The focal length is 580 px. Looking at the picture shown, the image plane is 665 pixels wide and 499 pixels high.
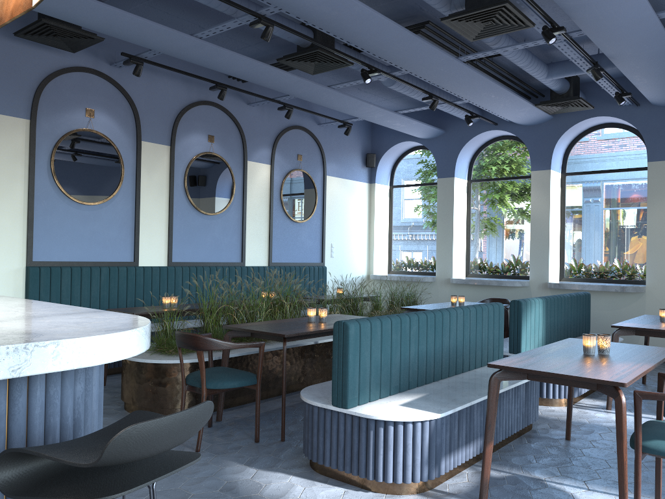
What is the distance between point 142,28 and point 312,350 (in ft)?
11.4

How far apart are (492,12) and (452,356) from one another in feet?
9.52

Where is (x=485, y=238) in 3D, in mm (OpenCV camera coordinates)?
(2598, -182, 9784)

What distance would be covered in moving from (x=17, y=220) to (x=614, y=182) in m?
7.88

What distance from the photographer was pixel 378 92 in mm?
9040

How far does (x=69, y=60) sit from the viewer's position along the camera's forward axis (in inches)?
249

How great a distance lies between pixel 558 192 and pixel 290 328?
238 inches

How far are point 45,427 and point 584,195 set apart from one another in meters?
8.61

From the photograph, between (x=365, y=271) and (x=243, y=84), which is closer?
(x=243, y=84)

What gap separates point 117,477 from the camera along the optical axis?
1.37 meters

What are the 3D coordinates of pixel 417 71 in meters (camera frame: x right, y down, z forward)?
(0.95, -1.97, 6.38)

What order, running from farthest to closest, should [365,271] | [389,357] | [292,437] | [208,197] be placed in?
[365,271]
[208,197]
[292,437]
[389,357]

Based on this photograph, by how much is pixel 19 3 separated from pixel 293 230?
23.0 feet

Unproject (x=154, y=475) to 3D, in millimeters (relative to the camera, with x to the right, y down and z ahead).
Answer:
(-426, 540, 1377)

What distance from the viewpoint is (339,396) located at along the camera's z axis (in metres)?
3.32

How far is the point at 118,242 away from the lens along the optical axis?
680 centimetres

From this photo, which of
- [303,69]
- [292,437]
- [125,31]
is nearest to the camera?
[292,437]

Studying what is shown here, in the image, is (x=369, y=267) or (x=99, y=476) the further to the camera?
(x=369, y=267)

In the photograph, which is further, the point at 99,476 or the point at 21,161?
the point at 21,161

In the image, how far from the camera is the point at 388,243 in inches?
433

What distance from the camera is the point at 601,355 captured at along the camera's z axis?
11.5ft

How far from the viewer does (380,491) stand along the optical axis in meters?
3.23

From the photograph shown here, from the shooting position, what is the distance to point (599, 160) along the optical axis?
8.66 m
